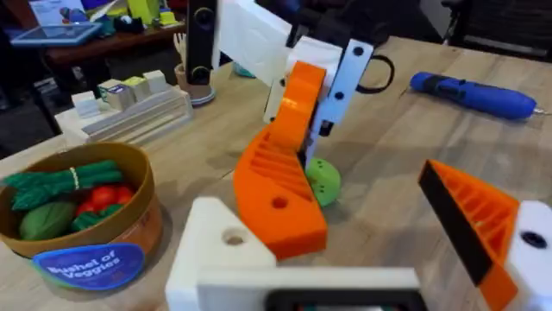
Looking through the camera, the holder at 222,249 is about 4.1 inches away.
The image puts point 151,32 at a depth of 55.6 inches.
Weighing point 437,145 against the wedge at 278,200 for camera distance, the nearer is the wedge at 278,200.
